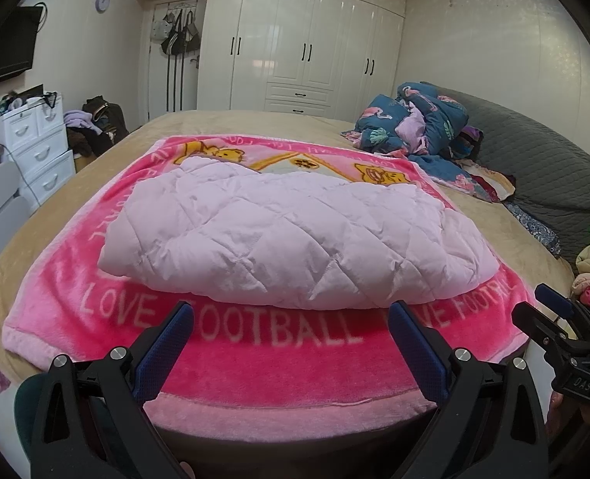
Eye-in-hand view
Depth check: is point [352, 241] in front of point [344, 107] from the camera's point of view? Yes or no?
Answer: yes
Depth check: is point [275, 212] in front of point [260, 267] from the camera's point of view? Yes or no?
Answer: no
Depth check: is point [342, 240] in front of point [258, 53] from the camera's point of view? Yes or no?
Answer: yes
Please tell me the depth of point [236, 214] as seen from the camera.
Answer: around 267 millimeters
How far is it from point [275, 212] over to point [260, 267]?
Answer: around 73 millimeters
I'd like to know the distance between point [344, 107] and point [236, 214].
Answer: around 2921 millimeters
